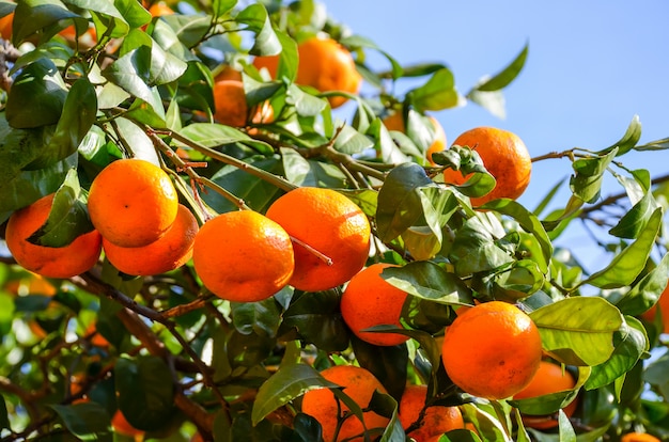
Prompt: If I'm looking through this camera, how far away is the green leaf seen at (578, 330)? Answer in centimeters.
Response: 78.4

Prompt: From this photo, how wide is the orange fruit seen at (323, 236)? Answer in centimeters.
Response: 6.4

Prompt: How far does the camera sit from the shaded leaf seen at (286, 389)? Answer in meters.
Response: 0.785

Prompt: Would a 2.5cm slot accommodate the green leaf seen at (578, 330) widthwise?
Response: no

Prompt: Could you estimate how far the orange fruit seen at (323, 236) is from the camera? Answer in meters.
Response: 0.773

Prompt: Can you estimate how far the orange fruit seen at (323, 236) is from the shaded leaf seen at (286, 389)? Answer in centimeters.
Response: 9.8

